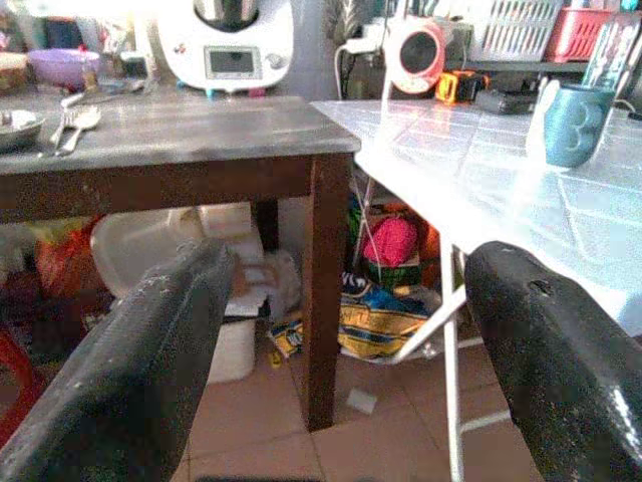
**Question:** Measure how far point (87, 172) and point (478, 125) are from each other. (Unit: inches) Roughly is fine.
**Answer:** They're about 25 in apart.

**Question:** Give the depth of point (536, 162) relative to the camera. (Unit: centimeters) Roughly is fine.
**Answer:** Estimated at 52 cm.

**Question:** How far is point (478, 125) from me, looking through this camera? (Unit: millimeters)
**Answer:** Somewhere near 743 mm.

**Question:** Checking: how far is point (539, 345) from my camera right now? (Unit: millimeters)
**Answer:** It's roughly 69 mm from the lens.

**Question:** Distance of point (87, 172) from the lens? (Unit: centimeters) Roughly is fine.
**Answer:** Roughly 54 cm from the viewpoint.

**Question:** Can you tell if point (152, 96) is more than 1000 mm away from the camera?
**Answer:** no

